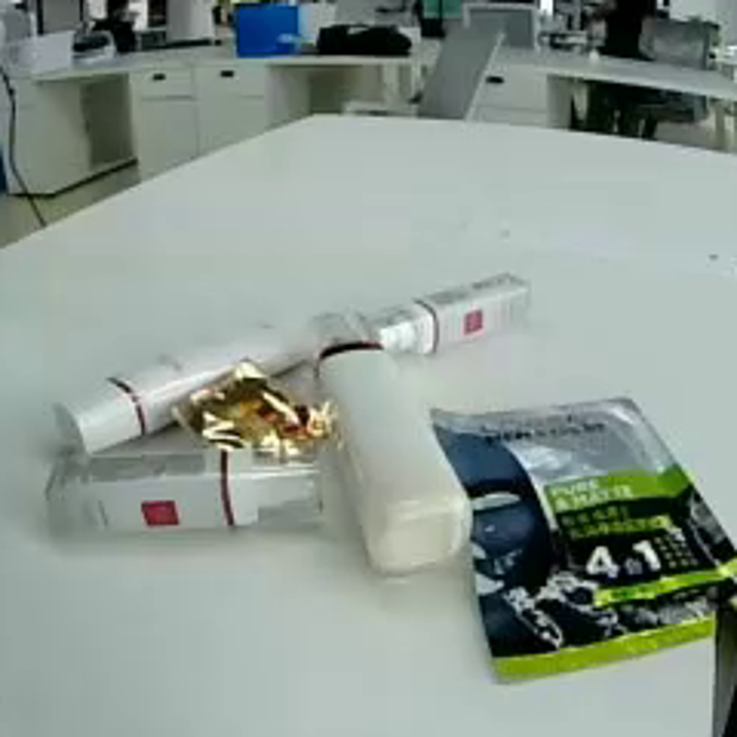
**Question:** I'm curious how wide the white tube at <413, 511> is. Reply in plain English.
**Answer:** I'd say 3.8 cm.

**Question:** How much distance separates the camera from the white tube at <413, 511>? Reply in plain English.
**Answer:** About 23.3 cm.

